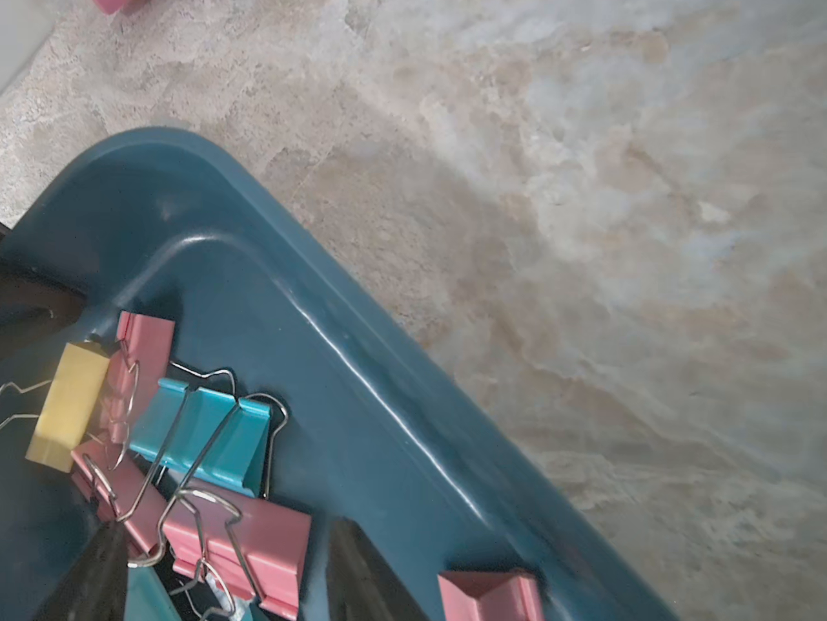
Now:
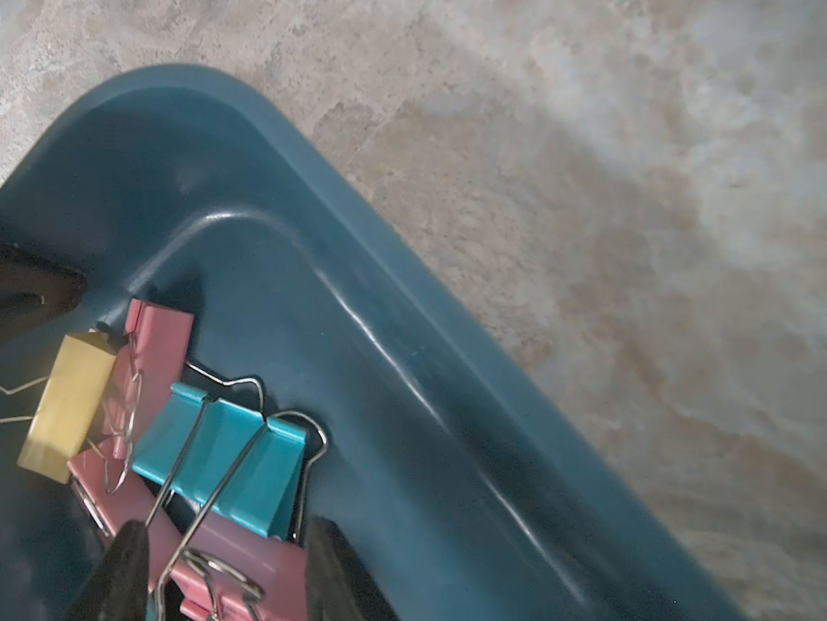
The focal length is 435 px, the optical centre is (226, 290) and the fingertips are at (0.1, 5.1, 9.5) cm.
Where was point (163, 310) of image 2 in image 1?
[150, 318]
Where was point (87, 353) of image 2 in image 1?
[85, 358]
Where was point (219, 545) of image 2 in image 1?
[202, 501]
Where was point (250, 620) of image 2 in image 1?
[234, 558]
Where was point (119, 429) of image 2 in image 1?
[116, 417]
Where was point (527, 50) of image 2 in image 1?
[418, 109]
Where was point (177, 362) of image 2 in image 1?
[163, 360]
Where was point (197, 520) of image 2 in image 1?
[182, 484]
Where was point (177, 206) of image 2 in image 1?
[158, 233]
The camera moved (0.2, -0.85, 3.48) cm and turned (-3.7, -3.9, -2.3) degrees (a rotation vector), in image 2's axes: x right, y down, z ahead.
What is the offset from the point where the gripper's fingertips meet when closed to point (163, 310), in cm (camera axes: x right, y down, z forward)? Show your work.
Match in image 1: (150, 318)
Lens distortion: small
Corrected for the turn = (150, 318) rotated by (3.7, 3.9, 2.3) degrees = (180, 287)
Parallax in y = 287 - 310 = -23 px
Pixels from centre = 287 - 290 = -3 px
Depth = (focal length * move down - pixels from centre * move ahead) / parallax = (435 * (-0.85) - (-3) * 3.48) / (-23) = (-369.75 - (-10.44)) / (-23) = -359.31 / (-23) = 15.6 cm
Right of the camera = (x - centre x) * depth / focal length = (163 - 226) * 15.6 / 435 = -2.3 cm
Down from the camera = (y - centre y) * depth / focal length = (310 - 290) * 15.6 / 435 = 0.7 cm
Offset = (right, down, depth) - fingertips = (-2.3, 0.7, 15.6) - (0.1, 5.1, 9.5) = (-2.4, -4.4, 6.1) cm
Would closing now pinch that exact spot? no
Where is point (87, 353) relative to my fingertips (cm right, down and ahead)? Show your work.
Match in image 1: (85, 358)
Lens distortion: small
Corrected for the turn = (85, 358) rotated by (3.7, 3.9, 2.3) degrees = (116, 323)
Parallax in y = 323 - 353 = -30 px
Pixels from centre = 323 - 290 = 33 px
Depth = (focal length * move down - pixels from centre * move ahead) / parallax = (435 * (-0.85) - 33 * 3.48) / (-30) = (-369.75 - 114.84) / (-30) = -484.59 / (-30) = 16.2 cm
Right of the camera = (x - centre x) * depth / focal length = (87 - 226) * 16.2 / 435 = -5.2 cm
Down from the camera = (y - centre y) * depth / focal length = (353 - 290) * 16.2 / 435 = 2.3 cm
Offset = (right, down, depth) - fingertips = (-5.2, 2.3, 16.2) - (0.1, 5.1, 9.5) = (-5.3, -2.8, 6.7) cm
Would closing now pinch that exact spot? no
